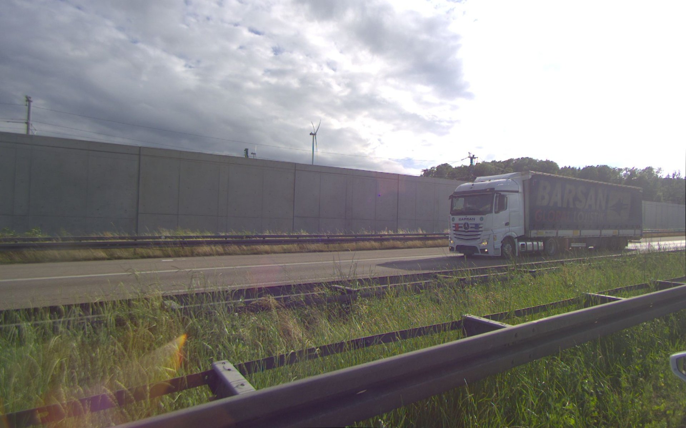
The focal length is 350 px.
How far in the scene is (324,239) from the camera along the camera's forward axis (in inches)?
819

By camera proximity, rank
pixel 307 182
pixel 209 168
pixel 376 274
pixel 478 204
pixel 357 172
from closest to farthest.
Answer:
pixel 376 274 → pixel 478 204 → pixel 209 168 → pixel 307 182 → pixel 357 172

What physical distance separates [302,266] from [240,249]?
7081mm

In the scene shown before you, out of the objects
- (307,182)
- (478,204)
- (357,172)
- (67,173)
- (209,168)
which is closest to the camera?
(478,204)

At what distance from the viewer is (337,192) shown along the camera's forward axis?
28.2m

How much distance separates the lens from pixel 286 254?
16.3 m

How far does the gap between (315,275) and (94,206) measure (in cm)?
1664

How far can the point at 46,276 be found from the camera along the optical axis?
30.5ft

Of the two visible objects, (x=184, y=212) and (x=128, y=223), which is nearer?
(x=128, y=223)

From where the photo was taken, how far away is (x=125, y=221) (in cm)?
2055

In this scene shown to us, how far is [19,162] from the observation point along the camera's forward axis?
18079 millimetres

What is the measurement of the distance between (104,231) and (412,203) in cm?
2389

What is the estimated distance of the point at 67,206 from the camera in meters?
19.1

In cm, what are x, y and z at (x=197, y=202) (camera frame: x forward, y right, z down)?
(2267, -953, -86)

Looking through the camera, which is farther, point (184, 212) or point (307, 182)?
point (307, 182)

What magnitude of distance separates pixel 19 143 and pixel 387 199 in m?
24.2

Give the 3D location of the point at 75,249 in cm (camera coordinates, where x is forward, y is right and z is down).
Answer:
(1433, -1101, 128)

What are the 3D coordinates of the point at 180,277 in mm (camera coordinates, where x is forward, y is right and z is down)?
(9468, -4453, 1569)

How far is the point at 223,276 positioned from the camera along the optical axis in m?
9.62

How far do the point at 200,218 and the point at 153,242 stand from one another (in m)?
6.86

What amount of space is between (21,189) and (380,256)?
1868cm

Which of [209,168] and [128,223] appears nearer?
[128,223]

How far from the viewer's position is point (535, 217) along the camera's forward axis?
17.4 metres
